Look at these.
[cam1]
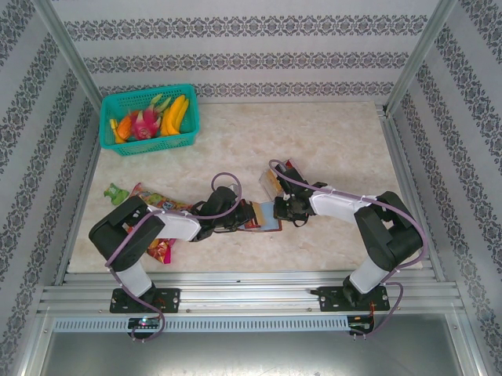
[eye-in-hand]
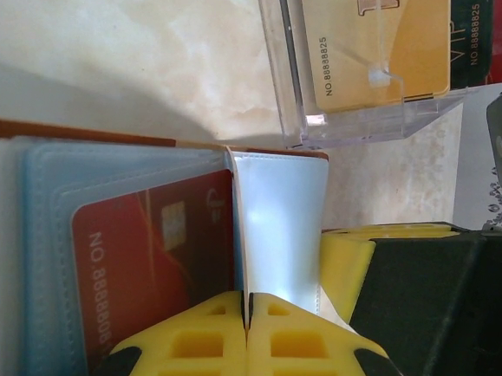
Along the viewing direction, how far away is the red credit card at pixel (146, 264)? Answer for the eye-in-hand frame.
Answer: Around 8.6 cm.
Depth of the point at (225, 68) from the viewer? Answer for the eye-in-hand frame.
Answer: Around 12.1 cm.
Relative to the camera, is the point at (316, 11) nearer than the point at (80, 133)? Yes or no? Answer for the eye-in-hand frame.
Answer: No.
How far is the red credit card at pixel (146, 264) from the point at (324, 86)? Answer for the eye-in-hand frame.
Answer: Around 11.1 cm.
